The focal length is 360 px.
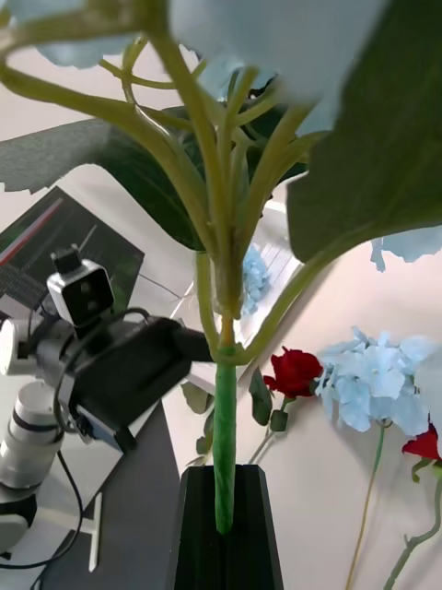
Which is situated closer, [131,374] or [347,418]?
[131,374]

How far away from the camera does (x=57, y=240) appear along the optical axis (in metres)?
1.710

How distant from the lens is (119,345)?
0.279 meters

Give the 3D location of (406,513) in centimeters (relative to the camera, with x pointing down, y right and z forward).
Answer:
(21.4, 18.8, 35.4)

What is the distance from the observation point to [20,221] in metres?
1.634

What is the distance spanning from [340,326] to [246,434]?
242mm

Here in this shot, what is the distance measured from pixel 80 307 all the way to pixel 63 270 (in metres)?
0.031

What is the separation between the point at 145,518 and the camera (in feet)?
6.901

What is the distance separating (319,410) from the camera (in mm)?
508

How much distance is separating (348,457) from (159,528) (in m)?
1.886

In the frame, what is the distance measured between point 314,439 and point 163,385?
0.292 m

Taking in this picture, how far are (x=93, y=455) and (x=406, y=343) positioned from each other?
2.726 meters

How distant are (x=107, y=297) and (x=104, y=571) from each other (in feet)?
8.475

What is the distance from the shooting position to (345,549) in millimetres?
385

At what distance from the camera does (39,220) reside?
1723 millimetres

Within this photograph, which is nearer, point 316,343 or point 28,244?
point 316,343

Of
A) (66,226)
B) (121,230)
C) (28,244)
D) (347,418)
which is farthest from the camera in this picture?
(121,230)

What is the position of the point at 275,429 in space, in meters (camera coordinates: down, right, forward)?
(0.200, 0.089, 0.544)

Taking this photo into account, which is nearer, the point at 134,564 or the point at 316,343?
the point at 316,343

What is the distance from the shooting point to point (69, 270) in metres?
0.284

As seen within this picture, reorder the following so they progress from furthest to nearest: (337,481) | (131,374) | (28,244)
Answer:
(28,244) > (337,481) > (131,374)

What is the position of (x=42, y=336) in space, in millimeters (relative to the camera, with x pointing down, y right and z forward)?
(44, -193, 401)

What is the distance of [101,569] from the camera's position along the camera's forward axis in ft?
7.289
